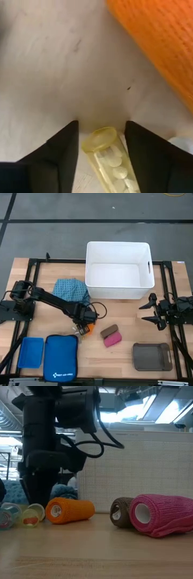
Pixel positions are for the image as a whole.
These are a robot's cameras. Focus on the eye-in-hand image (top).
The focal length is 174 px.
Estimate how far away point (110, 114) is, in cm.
9.3
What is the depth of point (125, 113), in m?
0.093
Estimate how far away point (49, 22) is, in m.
0.080
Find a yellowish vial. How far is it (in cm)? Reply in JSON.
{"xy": [109, 160], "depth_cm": 9.9}
